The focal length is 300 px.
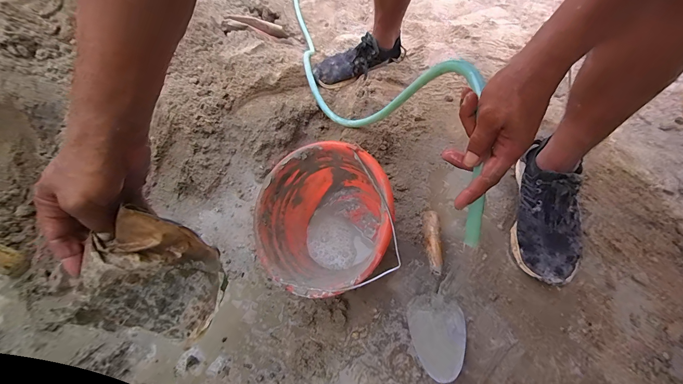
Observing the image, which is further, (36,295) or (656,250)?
(36,295)

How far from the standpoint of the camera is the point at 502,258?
22.32 inches

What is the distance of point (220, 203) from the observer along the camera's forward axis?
781 mm

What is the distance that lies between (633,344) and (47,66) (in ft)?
4.935

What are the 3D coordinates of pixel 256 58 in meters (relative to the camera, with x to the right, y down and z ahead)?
(-0.262, -0.412, 0.938)

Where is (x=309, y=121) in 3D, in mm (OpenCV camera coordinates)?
(-86, -189, 816)

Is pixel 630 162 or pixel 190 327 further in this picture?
pixel 630 162

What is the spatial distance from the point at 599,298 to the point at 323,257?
485 mm

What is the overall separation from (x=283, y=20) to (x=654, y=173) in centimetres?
127.2

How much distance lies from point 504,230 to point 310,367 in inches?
17.34

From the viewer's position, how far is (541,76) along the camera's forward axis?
288 mm

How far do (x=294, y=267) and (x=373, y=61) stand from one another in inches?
24.48

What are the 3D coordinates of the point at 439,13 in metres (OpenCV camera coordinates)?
(0.420, -0.766, 1.305)

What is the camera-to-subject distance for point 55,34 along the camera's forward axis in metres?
0.909

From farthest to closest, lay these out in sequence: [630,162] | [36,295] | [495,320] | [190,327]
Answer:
1. [36,295]
2. [630,162]
3. [495,320]
4. [190,327]

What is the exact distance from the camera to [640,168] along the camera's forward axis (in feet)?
2.156

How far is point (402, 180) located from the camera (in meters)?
0.674

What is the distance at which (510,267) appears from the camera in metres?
0.557

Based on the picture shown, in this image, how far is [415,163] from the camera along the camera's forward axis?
0.700 metres

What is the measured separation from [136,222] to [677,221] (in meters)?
0.942

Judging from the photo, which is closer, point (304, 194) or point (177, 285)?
point (177, 285)

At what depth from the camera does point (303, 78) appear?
86.7cm

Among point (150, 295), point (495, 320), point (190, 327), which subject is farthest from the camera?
point (495, 320)
